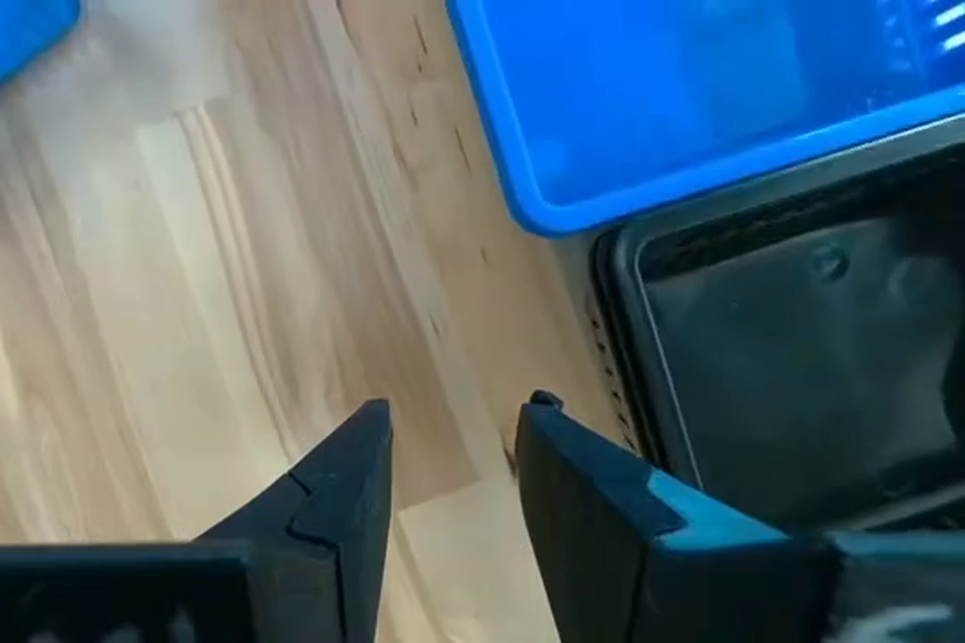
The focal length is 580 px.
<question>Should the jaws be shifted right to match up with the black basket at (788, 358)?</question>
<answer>Yes</answer>
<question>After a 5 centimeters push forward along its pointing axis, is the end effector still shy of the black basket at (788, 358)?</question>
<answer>Yes</answer>
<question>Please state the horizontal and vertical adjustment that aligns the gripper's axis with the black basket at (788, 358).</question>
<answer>Right by 13.8 centimeters, down by 3.4 centimeters</answer>
